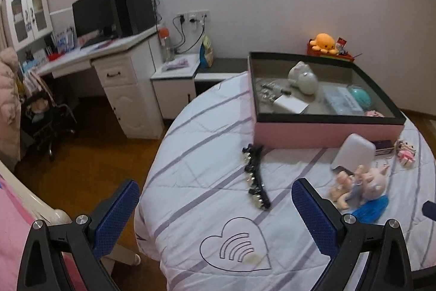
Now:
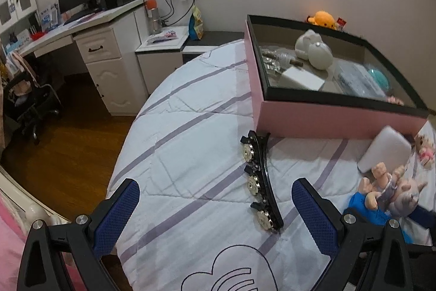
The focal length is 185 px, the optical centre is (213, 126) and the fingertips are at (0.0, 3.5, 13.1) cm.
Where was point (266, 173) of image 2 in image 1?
[259, 172]
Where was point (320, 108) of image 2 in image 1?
[303, 126]
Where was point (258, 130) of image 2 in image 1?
[254, 143]
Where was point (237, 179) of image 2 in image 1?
[239, 175]
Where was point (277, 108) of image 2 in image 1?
[268, 127]
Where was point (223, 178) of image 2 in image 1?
[230, 175]
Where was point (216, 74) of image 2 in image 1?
[225, 103]
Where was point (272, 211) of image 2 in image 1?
[263, 195]
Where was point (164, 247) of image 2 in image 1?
[188, 220]
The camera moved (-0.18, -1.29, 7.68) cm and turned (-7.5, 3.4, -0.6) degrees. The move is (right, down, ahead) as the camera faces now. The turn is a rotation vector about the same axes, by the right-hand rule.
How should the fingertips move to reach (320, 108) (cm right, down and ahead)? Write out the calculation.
Match in image 1: (303, 126)
Lens distortion: too large to triangulate
Depth: about 14.6 cm
Right of the camera: about 9.6 cm
Down from the camera: about -1.6 cm
Offset = (right, down, depth) - fingertips = (9.6, -1.6, 14.6) - (0.0, 3.5, 13.1) = (9.6, -5.1, 1.5) cm
Would closing now pinch that exact spot? no
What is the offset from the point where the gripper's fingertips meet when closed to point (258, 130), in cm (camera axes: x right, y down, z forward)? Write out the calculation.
Match in image 1: (254, 143)
Lens distortion: too large to triangulate
Depth: about 17.4 cm
Right of the camera = (x - centre x) * depth / focal length = (258 - 213) * 17.4 / 185 = 4.2 cm
Down from the camera = (y - centre y) * depth / focal length = (130 - 126) * 17.4 / 185 = 0.4 cm
Offset = (right, down, depth) - fingertips = (4.2, 0.4, 17.4) - (0.0, 3.5, 13.1) = (4.2, -3.1, 4.3) cm
Would closing now pinch that exact spot? no
